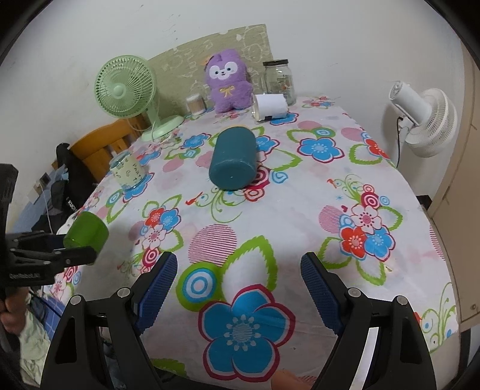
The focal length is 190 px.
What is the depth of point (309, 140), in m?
0.308
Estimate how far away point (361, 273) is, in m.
0.136
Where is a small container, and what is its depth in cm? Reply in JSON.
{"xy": [196, 104], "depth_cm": 57.8}
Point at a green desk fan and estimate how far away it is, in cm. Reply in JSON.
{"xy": [131, 93], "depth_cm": 39.8}
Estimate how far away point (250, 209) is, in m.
0.228
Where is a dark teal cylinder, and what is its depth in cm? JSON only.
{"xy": [233, 157], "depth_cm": 22.5}
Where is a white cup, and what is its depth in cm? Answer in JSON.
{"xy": [269, 107], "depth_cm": 37.0}
